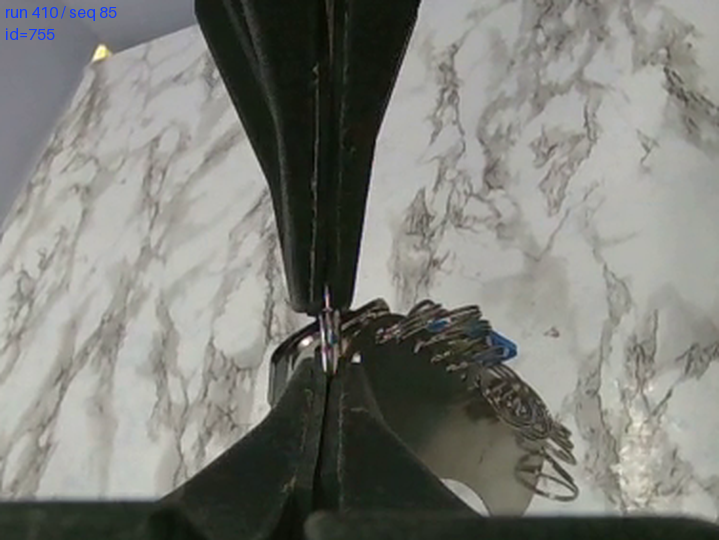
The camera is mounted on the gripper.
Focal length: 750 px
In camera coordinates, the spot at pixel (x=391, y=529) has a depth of 33 mm.
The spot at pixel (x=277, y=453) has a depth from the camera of 97 mm.
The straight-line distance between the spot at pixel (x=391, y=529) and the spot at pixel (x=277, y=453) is 66 mm.
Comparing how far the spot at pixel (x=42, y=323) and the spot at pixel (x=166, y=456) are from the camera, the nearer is the spot at pixel (x=166, y=456).
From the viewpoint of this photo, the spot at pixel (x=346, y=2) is 122 mm away.
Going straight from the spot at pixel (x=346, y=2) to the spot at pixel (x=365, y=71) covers 11 mm.
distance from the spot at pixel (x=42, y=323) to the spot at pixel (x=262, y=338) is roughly 251 mm
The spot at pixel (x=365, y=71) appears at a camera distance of 127 mm.
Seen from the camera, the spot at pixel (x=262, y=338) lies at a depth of 506 mm.
